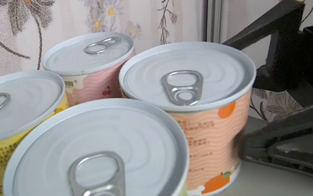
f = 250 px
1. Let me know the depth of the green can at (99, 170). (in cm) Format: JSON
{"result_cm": 8.8}
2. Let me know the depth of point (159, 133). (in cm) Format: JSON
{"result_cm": 10.5}
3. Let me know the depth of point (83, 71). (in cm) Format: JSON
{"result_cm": 16.0}
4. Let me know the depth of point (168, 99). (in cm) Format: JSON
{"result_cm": 12.9}
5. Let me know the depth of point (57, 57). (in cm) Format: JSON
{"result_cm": 18.5}
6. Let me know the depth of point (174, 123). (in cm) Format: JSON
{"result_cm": 10.6}
